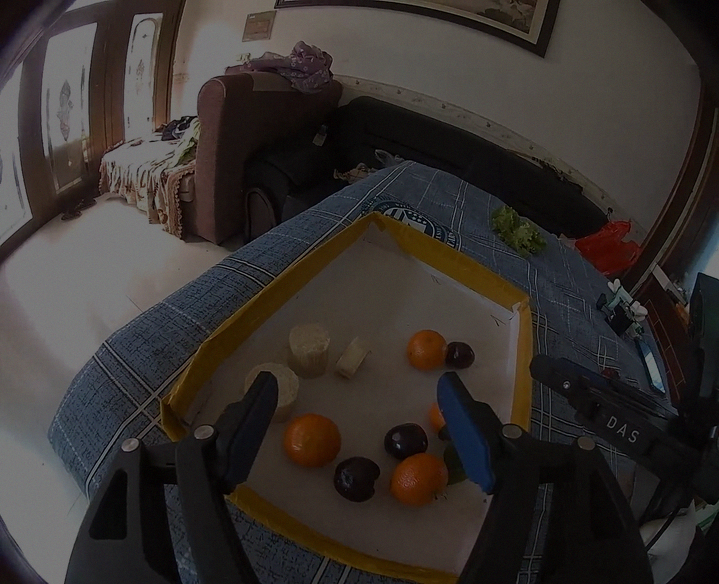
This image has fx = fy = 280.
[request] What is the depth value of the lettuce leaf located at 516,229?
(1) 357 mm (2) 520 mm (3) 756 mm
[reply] 2
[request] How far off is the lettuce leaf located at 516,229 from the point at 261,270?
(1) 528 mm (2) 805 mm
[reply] 1
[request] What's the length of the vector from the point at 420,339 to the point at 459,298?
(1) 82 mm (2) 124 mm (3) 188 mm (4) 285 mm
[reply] 2
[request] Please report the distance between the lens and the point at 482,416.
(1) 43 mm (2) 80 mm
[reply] 2
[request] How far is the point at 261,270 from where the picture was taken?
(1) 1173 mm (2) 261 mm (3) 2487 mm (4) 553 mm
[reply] 2
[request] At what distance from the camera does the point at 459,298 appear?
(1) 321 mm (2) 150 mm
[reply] 1
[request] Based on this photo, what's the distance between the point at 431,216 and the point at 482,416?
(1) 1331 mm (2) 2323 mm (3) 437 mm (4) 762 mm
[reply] 3
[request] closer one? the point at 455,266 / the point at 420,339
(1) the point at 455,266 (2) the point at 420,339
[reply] 2
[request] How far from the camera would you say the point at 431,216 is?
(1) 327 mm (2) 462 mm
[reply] 2
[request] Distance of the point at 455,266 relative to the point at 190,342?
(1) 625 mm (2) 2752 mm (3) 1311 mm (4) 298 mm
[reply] 4
